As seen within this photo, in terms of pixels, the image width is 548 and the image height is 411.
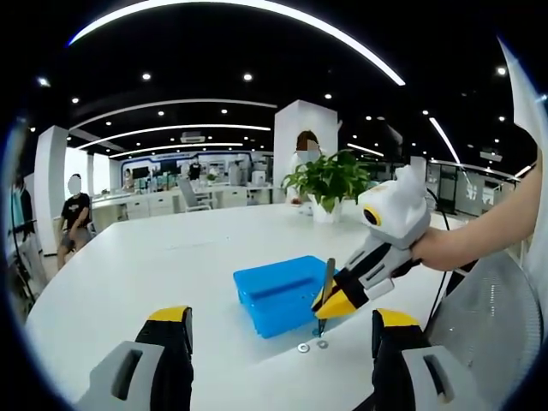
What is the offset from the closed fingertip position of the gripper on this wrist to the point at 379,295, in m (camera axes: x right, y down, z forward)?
(0.103, 0.022, 0.055)

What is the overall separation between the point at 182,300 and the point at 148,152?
5682 millimetres

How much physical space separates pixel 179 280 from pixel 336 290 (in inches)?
12.96

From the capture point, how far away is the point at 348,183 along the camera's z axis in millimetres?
689

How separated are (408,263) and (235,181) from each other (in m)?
3.216

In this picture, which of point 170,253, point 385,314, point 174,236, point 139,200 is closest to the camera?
point 385,314

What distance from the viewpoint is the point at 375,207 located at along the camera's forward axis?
0.177 metres

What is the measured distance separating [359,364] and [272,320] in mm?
132

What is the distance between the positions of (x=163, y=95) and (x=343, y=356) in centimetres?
390.2

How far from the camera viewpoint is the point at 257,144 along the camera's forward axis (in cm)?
469.2

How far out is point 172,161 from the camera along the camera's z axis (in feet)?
13.541

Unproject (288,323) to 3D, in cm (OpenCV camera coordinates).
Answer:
(0.6, 14.0, 22.6)

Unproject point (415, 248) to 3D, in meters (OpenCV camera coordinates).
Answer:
(0.148, 0.028, 0.163)

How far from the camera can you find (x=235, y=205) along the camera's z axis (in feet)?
8.891

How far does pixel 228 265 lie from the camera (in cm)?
43.0

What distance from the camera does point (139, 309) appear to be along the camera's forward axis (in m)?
0.223

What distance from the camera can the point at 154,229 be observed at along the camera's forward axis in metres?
0.664

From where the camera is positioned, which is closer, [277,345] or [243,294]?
[277,345]

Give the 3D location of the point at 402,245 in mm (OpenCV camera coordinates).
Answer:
(128, 24, 164)

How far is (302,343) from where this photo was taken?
0.690 ft

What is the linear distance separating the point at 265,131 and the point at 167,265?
16.428 feet

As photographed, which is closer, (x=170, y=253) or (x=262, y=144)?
(x=170, y=253)

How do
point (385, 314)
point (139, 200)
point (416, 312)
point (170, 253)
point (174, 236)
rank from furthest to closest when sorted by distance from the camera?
point (139, 200), point (174, 236), point (170, 253), point (416, 312), point (385, 314)

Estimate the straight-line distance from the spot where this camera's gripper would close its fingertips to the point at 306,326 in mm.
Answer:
164

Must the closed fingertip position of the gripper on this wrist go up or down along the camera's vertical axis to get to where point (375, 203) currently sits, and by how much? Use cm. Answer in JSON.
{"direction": "up", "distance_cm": 8.0}

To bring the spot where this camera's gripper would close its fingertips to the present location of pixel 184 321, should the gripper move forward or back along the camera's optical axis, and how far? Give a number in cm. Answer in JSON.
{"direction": "back", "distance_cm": 3.9}

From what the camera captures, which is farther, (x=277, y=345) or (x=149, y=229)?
(x=149, y=229)
